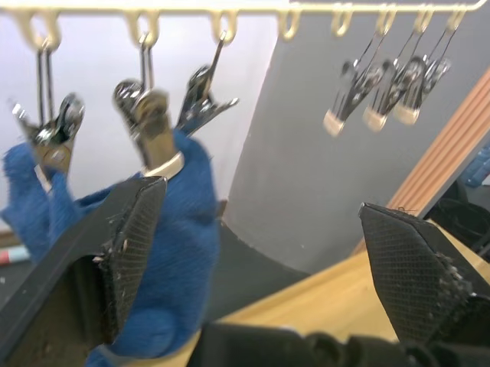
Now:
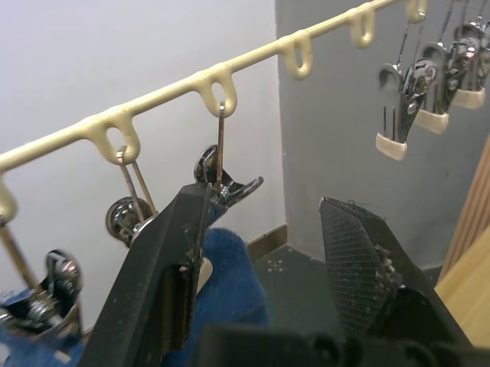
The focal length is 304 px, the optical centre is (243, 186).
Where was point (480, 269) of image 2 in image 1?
[359, 271]
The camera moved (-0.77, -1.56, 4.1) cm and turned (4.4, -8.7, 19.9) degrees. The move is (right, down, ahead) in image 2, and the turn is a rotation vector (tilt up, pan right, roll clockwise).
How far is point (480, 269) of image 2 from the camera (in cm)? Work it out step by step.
Same point in image 1: (359, 271)
Lens distortion: too large to triangulate
Depth by eye ≈ 30.0 cm
